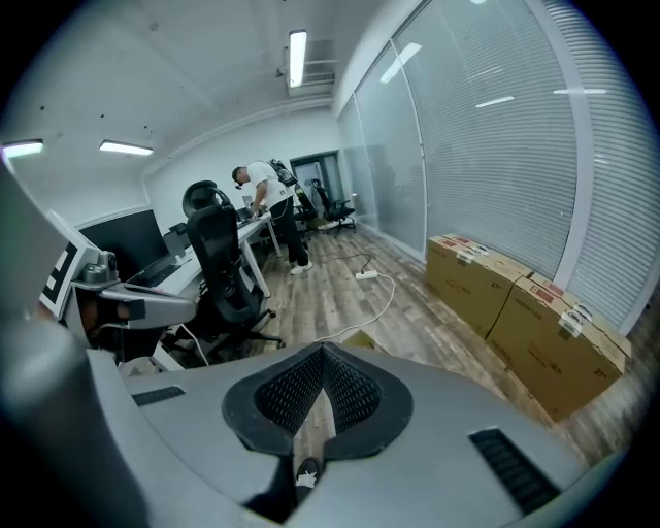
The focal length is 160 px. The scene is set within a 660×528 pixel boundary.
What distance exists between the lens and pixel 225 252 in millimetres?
828

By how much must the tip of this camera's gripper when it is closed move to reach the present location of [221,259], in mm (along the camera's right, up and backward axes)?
(-583, 87, -664)

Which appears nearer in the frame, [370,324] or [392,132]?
[370,324]

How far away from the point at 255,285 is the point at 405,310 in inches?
43.74

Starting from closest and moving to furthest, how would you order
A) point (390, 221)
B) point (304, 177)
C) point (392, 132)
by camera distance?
point (392, 132) < point (390, 221) < point (304, 177)

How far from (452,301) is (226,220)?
1603 mm

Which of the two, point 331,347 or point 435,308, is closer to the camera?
point 331,347

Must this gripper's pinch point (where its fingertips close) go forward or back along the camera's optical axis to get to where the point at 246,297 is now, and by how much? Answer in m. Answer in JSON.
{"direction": "forward", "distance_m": 0.745}

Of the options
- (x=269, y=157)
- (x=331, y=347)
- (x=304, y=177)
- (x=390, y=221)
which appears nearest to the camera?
(x=331, y=347)

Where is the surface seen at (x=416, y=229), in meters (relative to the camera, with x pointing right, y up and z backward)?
(0.992, 0.403, -1.577)

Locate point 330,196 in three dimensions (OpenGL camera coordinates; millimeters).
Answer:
(85, 1783, -3817)

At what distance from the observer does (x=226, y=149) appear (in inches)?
99.32

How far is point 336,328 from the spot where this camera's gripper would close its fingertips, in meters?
1.094

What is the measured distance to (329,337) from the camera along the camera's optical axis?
41.45 inches

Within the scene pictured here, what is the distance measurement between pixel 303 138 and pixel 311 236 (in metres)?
2.208

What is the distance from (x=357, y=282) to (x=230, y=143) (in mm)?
3769

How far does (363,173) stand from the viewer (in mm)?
2402

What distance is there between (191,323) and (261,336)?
1.613ft

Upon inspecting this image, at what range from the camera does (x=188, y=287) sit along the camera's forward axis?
1.870 ft

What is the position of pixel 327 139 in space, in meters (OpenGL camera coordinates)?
(0.005, 2.811, -2.921)

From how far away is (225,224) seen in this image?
79.8 centimetres

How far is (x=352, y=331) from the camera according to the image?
1058 mm

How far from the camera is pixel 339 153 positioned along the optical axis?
10.322ft

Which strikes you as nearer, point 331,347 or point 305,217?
point 331,347

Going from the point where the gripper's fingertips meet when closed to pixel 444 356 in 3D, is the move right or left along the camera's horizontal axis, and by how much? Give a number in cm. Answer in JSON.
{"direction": "right", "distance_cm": 69.9}

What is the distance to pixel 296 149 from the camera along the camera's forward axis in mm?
2894

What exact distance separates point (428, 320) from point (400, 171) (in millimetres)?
1529
